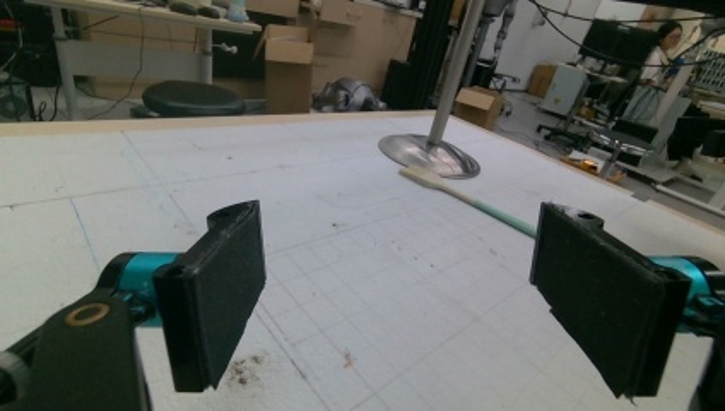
Input: How far is the spot at (371, 45) from where the picture was taken? No need to be exact.
Output: 306 centimetres
Input: In this photo, does the spot at (175, 190) lie less than 25 centimetres from the point the shot was taken from? Write 1 for yes and 0 for no.
Output: 0
Input: What's the camera depth reading for the spot at (442, 240)? No need to be exact.
Output: 34 centimetres
